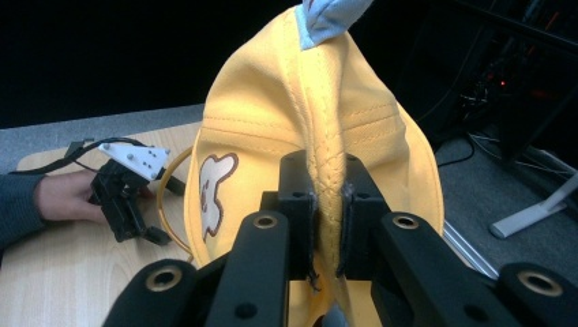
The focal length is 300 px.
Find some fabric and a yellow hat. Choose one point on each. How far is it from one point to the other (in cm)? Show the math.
Fabric: at (21, 221), depth ~ 35.7 cm
Yellow hat: at (297, 98), depth ~ 9.4 cm
Offset in the image plane ~ 34.0 cm
Depth offset = 35.7 - 9.4 = 26.3 cm
Straight-line distance = sqrt(offset in the image plane**2 + depth offset**2) = sqrt(34.0**2 + 26.3**2) = 43.0 cm
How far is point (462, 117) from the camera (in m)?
1.74
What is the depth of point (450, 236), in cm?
125.5
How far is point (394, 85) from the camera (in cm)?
149.6
